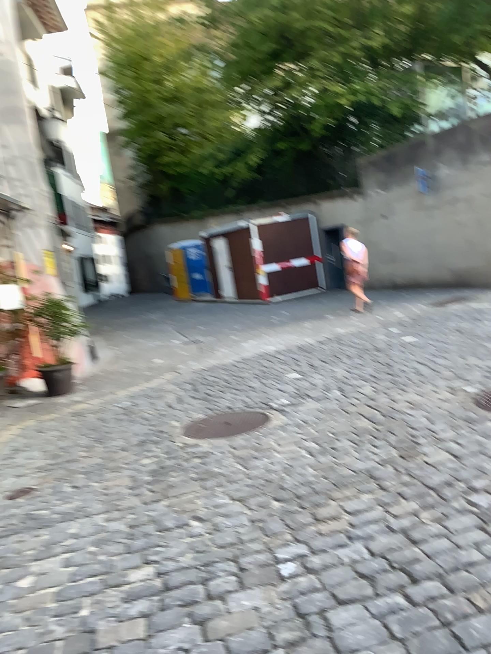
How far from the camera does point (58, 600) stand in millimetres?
2254

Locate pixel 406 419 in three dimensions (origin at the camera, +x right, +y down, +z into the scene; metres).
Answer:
(1.12, 0.69, 3.75)

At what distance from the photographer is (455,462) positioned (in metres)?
2.95

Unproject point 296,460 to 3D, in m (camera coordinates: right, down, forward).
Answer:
(0.33, 0.87, 3.39)

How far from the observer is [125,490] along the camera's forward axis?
3293 mm

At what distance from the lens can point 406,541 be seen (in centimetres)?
228

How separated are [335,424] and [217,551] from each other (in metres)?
1.70

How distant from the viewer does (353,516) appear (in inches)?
101

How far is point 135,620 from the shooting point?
204cm

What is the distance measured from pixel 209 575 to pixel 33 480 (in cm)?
198

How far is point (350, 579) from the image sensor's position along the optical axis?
6.84ft

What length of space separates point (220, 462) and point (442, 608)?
6.16ft

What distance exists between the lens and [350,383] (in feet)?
16.3

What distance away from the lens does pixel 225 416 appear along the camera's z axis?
14.8 ft

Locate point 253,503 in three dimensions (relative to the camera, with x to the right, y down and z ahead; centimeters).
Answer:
(5, 97, 288)

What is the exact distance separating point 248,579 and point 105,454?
7.03 ft
